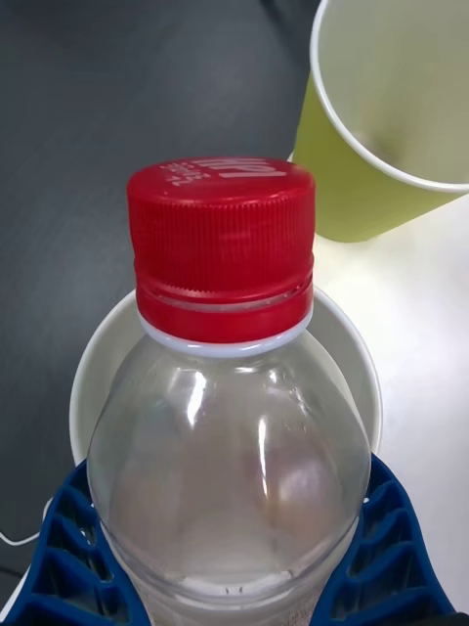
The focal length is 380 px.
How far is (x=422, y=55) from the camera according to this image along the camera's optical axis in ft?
1.202

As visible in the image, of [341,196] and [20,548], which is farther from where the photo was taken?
[20,548]

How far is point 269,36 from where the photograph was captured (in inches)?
49.00

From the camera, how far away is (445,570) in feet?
1.536

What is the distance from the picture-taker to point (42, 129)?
48.36 inches

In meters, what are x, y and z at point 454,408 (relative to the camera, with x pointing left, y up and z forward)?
(-0.286, -0.120, 0.491)

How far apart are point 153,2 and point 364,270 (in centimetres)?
133.1

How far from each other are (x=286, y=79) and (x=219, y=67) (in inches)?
8.73

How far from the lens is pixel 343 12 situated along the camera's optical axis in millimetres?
306

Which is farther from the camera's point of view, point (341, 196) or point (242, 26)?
point (242, 26)

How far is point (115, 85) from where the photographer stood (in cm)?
124.0

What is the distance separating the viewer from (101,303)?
115.4cm

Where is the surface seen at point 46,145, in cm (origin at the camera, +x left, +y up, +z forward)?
(59.8, 54.4, 122.1)

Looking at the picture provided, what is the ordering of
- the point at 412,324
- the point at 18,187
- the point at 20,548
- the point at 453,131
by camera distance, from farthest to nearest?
the point at 18,187
the point at 20,548
the point at 412,324
the point at 453,131

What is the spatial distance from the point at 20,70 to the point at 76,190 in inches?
18.62

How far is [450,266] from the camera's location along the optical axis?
0.513m

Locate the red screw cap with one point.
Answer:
(224, 249)

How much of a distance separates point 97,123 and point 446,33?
1.140 metres
